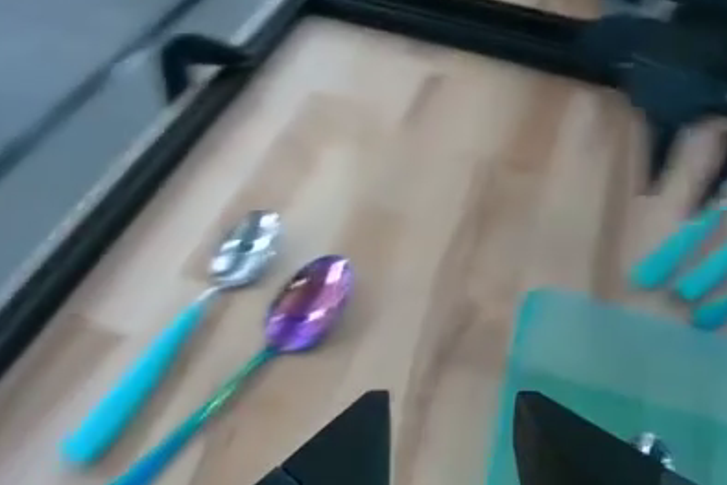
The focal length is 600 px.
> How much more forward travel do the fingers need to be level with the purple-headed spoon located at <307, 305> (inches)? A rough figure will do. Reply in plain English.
Only counting the approach direction, the purple-headed spoon located at <307, 305> is forward of the fingertip plane by 10 in.
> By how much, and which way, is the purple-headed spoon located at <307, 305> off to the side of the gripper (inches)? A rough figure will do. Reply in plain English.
The horizontal offset in the image from the tool tip to the purple-headed spoon located at <307, 305> is 3 in to the left.
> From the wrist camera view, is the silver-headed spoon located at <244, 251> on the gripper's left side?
Yes.
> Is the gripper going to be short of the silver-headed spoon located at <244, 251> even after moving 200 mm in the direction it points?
Yes.
